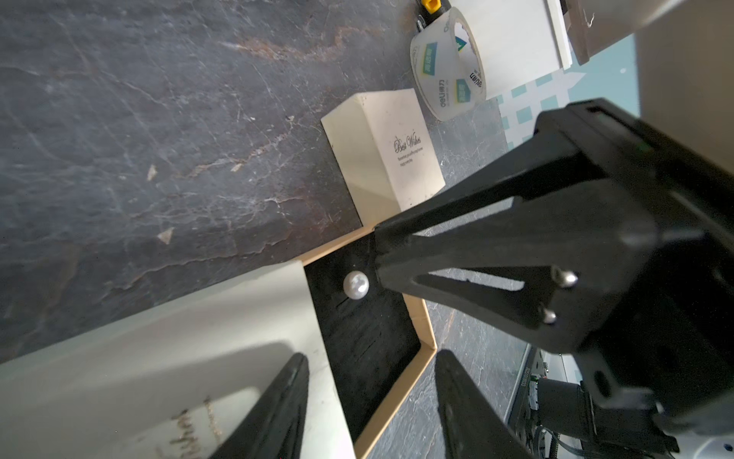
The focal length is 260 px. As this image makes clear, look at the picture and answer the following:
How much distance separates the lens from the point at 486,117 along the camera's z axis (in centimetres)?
49.9

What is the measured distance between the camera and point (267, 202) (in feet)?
0.448

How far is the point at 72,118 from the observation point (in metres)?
0.089

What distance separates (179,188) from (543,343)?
0.159m

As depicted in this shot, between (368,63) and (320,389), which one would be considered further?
(368,63)

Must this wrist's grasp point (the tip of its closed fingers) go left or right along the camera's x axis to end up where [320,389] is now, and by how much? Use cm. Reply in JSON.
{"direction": "left", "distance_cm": 2.0}

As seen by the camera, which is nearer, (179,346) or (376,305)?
(179,346)

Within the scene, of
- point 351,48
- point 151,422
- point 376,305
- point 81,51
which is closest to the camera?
point 151,422

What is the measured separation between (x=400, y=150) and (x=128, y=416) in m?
0.167

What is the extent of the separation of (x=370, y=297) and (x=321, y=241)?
0.142ft

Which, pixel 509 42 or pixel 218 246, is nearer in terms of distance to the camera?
pixel 218 246

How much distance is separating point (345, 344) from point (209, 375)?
2.70 inches

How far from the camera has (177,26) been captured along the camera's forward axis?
118 mm

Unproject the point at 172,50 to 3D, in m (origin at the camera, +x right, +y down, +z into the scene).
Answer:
(-0.089, -0.072, 0.115)

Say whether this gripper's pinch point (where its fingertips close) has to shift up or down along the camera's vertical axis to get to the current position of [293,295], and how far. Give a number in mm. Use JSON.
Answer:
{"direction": "up", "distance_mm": 24}

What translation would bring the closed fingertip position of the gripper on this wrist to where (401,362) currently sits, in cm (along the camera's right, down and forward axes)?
(2.0, 3.2, 6.6)

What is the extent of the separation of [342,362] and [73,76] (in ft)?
0.496

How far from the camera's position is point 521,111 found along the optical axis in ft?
1.984

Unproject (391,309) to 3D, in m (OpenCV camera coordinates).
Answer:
(0.014, 0.052, 0.166)

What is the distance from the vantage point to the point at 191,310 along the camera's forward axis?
76 millimetres

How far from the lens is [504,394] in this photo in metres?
0.330

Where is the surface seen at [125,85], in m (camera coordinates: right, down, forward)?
(-0.096, -0.051, 0.101)

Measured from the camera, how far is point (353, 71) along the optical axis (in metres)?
0.210

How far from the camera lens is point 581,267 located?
7.4 cm

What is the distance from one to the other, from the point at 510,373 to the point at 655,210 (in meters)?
0.370

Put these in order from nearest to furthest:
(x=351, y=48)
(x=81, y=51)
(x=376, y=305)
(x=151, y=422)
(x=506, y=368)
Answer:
(x=151, y=422), (x=81, y=51), (x=376, y=305), (x=351, y=48), (x=506, y=368)

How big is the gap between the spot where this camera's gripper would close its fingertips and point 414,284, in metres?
0.034
